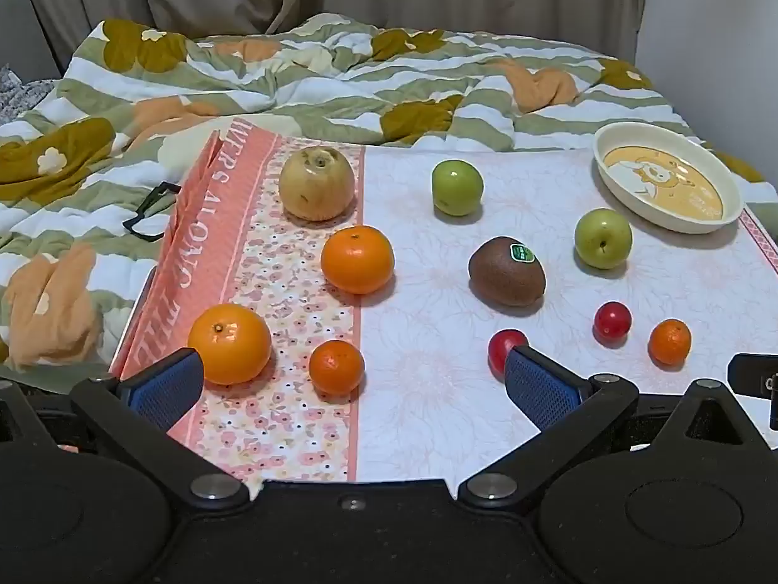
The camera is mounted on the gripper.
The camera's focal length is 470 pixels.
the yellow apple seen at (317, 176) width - 70 millimetres
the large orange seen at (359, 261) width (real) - 56 millimetres
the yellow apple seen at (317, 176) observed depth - 418 millimetres
